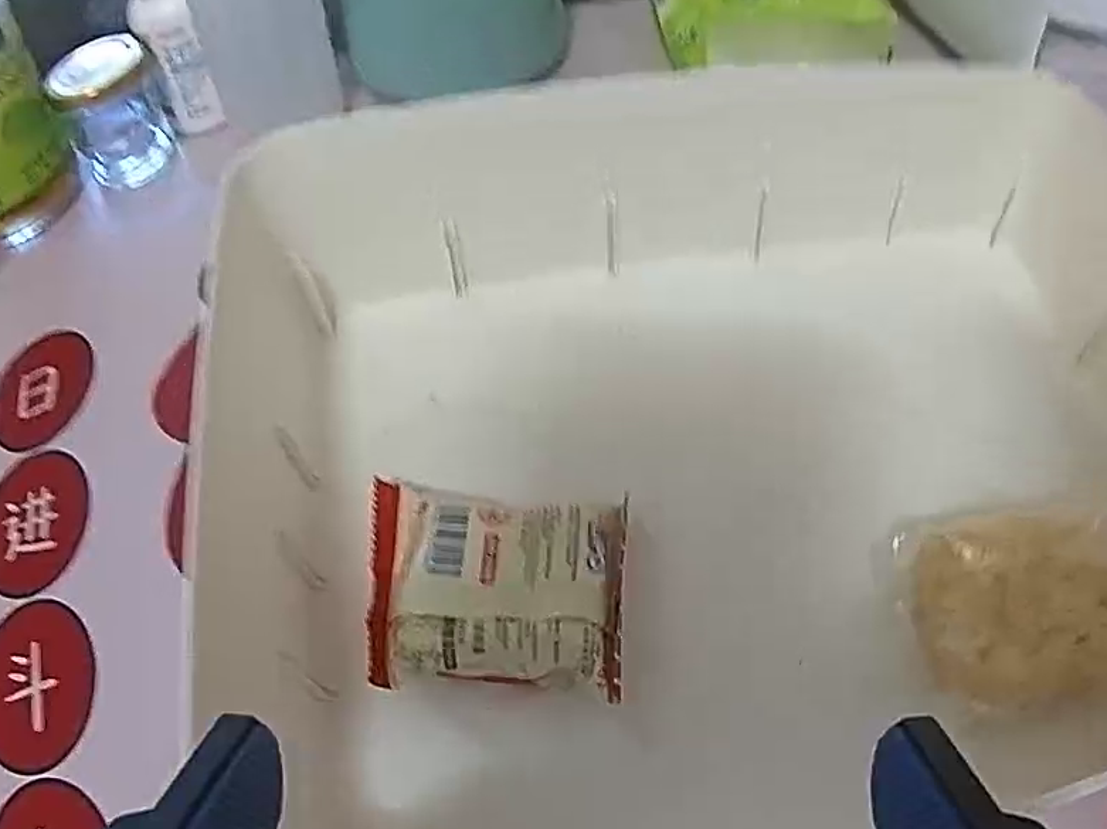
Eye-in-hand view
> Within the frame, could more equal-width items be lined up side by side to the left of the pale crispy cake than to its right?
Yes.
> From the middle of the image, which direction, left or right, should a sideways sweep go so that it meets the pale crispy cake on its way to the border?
Right.
